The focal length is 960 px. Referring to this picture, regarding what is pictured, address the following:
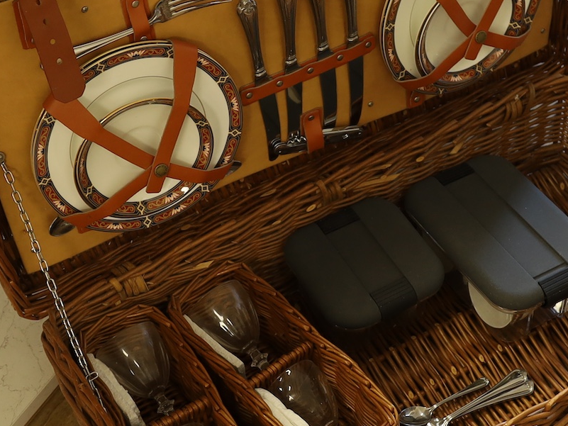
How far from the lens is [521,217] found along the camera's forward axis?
1197 mm

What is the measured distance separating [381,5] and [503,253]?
34cm

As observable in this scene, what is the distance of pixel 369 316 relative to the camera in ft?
3.67

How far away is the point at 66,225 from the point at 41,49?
23cm

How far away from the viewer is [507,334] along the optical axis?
1199mm

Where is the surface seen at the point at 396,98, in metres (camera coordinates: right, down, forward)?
(0.15, -0.15, 1.23)

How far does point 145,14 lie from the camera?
96cm

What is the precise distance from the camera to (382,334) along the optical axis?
1215mm

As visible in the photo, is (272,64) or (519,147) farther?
(519,147)

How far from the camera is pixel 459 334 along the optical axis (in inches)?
47.7

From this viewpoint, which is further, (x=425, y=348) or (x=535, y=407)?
(x=425, y=348)

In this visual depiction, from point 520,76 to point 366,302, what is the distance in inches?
16.2

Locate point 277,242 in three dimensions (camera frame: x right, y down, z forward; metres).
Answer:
(-0.01, 0.04, 1.22)

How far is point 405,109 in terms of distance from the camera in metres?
1.26

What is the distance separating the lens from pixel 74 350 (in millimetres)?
1063

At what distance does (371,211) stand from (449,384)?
0.78 ft

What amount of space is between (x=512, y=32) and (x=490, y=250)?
28 cm

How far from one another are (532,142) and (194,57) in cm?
58

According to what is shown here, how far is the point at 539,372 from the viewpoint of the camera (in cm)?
118

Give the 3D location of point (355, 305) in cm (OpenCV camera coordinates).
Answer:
(9, 11, 113)

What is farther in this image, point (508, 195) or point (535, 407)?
point (508, 195)
